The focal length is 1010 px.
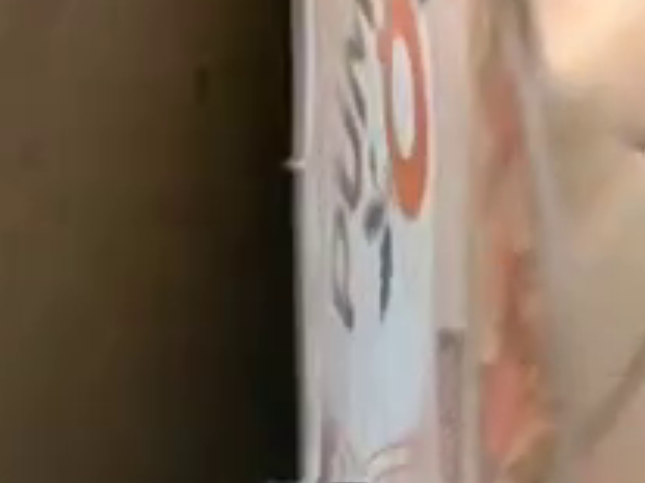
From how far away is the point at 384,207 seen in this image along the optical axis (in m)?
0.129

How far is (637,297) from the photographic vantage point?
36.9cm

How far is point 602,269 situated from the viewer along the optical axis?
373 millimetres

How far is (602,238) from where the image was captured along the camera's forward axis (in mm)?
374

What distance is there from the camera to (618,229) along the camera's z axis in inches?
14.69

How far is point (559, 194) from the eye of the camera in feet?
1.245

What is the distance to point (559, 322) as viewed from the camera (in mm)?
374
